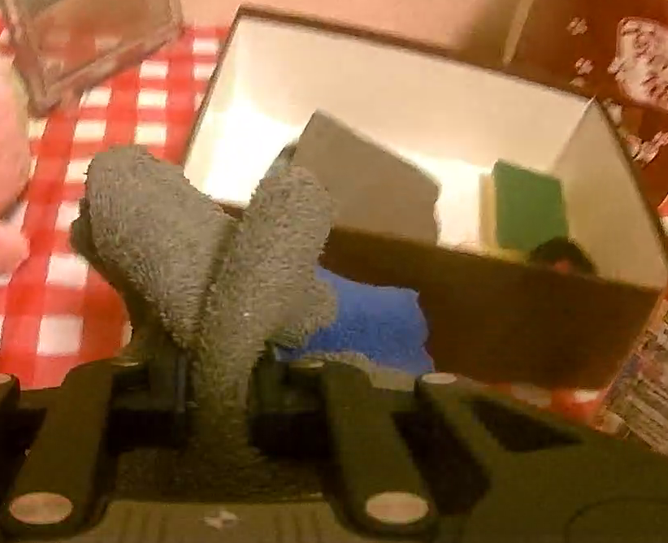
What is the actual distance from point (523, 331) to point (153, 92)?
40.6cm

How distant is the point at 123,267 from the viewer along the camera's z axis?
0.122 m

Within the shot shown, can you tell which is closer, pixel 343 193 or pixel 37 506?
pixel 37 506

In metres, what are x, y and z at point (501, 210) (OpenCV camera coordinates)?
(0.145, -0.048, 0.506)

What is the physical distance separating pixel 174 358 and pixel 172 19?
0.587 m

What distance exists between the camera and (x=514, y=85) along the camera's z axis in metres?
0.515

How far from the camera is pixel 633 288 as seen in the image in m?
0.348

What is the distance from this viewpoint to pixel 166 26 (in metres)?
0.594

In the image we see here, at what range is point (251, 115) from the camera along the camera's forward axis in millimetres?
552

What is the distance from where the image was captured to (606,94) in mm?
551

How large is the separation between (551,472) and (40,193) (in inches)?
17.90

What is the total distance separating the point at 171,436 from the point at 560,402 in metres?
0.397

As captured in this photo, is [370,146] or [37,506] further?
[370,146]

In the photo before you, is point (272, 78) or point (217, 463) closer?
point (217, 463)

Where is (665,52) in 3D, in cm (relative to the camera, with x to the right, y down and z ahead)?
(33.1, -19.3, 49.7)

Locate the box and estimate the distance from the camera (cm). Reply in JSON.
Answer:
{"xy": [499, 314], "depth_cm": 36.9}

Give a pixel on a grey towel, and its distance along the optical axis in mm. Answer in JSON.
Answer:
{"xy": [214, 265], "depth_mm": 119}

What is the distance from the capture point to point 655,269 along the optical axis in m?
0.398

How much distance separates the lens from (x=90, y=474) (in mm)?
66
